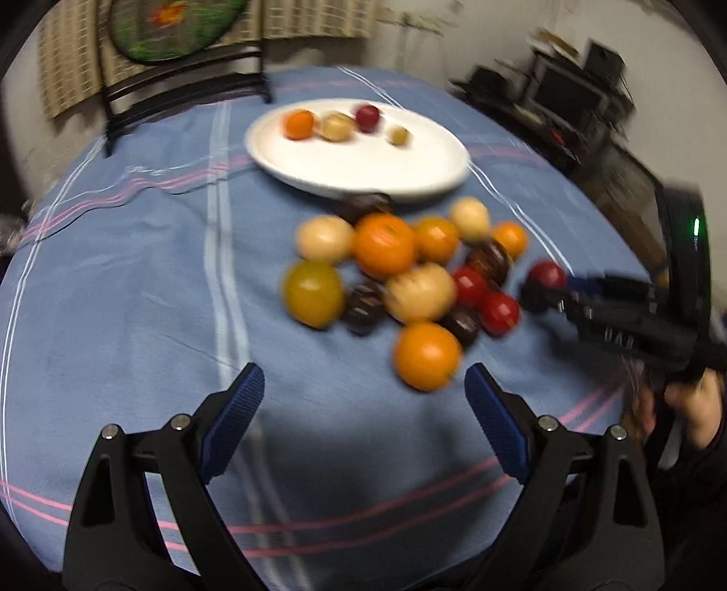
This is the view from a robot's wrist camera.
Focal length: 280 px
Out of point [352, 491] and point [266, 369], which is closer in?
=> point [352, 491]
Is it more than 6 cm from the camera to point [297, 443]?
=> yes
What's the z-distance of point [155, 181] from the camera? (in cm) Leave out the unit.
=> 25.1
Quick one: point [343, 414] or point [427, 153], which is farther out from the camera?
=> point [427, 153]
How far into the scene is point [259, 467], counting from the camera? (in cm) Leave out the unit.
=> 11.4
